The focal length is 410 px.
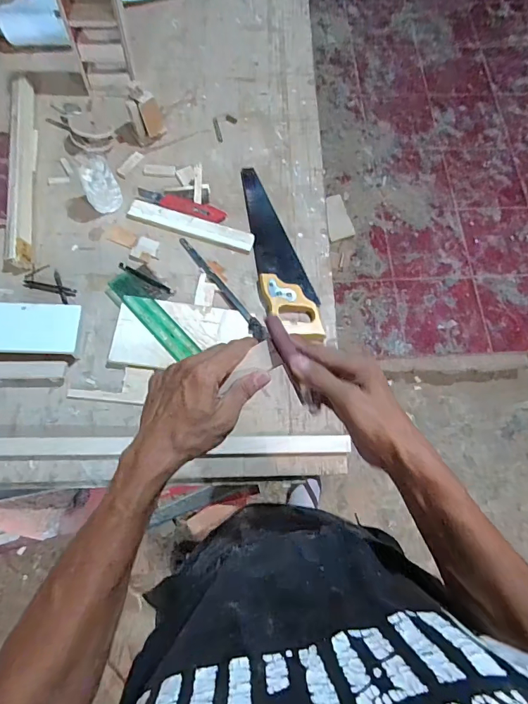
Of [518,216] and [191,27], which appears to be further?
[518,216]

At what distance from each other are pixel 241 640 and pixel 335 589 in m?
0.083

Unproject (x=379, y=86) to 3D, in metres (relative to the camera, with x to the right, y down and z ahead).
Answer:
(0.536, -1.233, 1.906)

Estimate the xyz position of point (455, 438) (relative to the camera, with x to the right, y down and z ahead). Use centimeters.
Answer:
(65.9, 29.7, 141.2)

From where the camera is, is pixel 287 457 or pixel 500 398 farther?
pixel 500 398

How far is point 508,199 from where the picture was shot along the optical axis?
170.1cm

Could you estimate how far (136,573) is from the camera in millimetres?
1285

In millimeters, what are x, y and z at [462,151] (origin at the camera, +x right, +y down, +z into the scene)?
(855, -861, 1761)

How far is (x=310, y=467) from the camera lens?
723mm

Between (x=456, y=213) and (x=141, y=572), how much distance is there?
175.7 centimetres

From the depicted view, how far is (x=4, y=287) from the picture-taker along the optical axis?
790 mm

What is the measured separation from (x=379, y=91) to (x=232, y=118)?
4.258 feet

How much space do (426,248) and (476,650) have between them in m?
1.546

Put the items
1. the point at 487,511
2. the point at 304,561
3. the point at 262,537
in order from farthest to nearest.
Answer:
the point at 487,511 > the point at 262,537 > the point at 304,561

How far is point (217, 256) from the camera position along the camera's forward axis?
82.9 centimetres

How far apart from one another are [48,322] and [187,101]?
0.627 metres

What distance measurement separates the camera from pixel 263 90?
3.267 ft

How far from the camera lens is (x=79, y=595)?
0.311 metres

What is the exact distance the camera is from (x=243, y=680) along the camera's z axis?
0.762ft

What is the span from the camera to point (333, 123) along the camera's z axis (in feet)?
5.877

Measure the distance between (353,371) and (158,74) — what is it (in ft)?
3.226

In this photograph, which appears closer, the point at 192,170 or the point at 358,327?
the point at 192,170

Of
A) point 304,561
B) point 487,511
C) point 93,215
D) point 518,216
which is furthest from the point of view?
point 518,216
